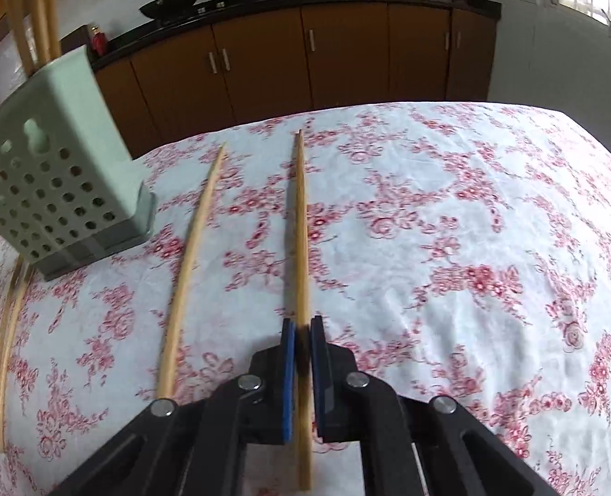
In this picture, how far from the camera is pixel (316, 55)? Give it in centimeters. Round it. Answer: Around 107cm.
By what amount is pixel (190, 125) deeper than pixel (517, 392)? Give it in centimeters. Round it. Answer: Around 108cm.
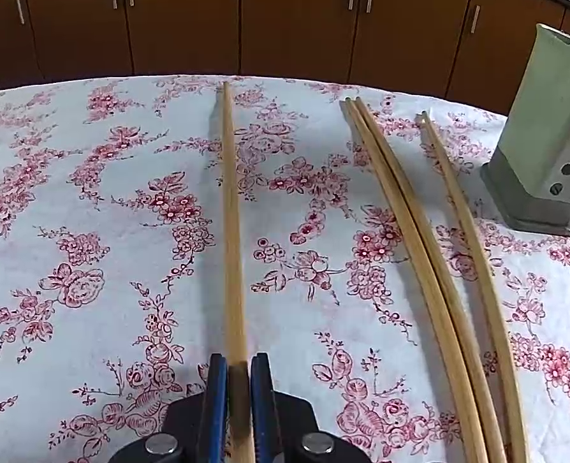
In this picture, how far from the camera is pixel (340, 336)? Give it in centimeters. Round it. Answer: Around 14cm.
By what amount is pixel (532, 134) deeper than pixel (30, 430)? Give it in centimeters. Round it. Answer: Around 8cm.
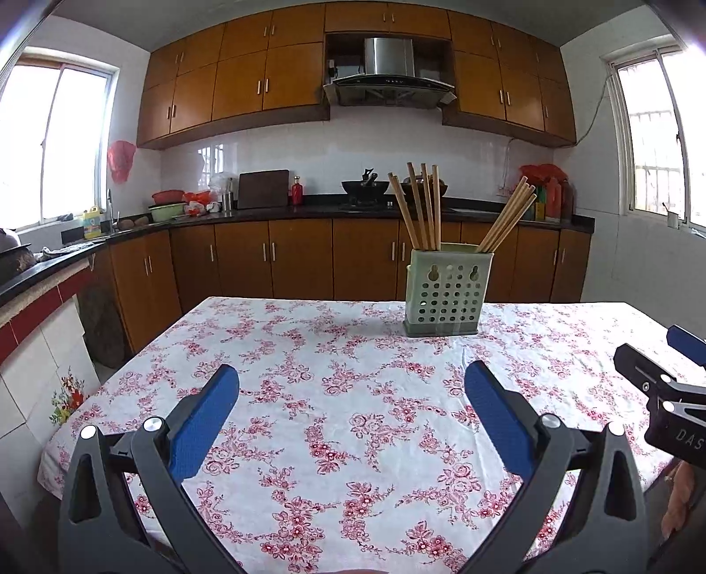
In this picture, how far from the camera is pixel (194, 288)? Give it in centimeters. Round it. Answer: Around 167cm.
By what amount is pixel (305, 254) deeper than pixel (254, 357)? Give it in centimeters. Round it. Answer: Around 121cm.
